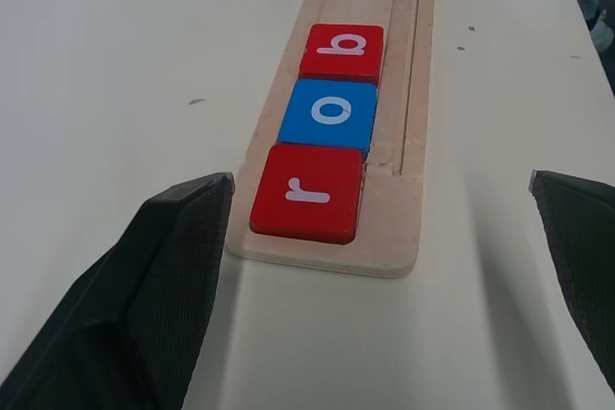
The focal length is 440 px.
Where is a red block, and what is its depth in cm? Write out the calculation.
Pixel: (309, 188)
Opposite edges: (259, 186), (358, 198)
Size in pixels = √((358 − 259)² + (198 − 186)²) = 100 px
Physical size ≈ 3.1 cm
Depth = focal length × physical size ÷ size in pixels = 440 × 3.1 ÷ 100 = 13.6 cm
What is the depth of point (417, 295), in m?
0.123
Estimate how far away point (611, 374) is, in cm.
7.6
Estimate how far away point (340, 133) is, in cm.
14.6
